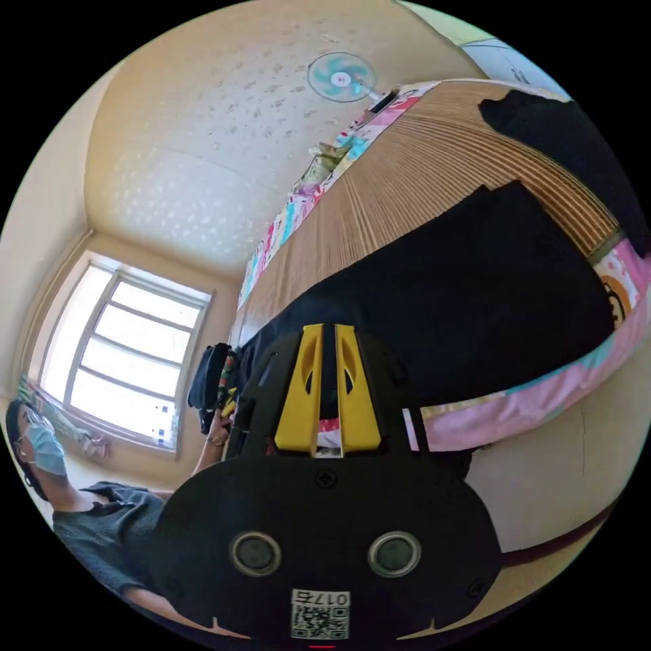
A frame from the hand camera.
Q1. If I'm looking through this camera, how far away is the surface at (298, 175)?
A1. About 1.12 metres

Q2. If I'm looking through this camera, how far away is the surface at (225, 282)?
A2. About 2.01 metres

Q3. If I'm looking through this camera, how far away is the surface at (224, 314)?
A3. About 1.89 metres

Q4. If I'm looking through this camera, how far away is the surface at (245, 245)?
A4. About 1.67 metres

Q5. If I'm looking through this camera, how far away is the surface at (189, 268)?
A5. About 1.79 metres

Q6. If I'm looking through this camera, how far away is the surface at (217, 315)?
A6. About 1.85 metres

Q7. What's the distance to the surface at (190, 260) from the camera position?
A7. About 1.76 metres

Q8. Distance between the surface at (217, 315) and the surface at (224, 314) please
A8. About 0.08 metres

